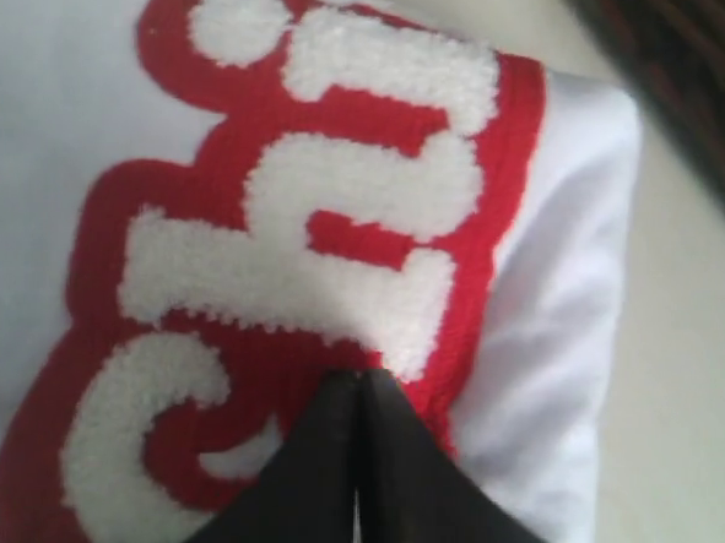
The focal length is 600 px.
From the camera, how far is the red lettering @ (363, 240) (cm)?
~12.0 centimeters
Estimate the true distance between the red lettering @ (363, 240) and the spot at pixel (334, 375). Give it in cm.
~2.7 centimeters
Between the spot at pixel (374, 423) and the spot at pixel (346, 245), what's closest to the camera?
the spot at pixel (374, 423)
Say the depth of the spot at pixel (334, 375). Give it in cm.
~11.3 centimeters
Which one is farther, camera-wise: the spot at pixel (247, 357) or the spot at pixel (671, 34)?
the spot at pixel (671, 34)
dist the spot at pixel (211, 254) to the spot at pixel (671, 34) (cm)?
~14.0 centimeters
Is the spot at pixel (211, 254) at less than 6 centimeters from the camera?
no
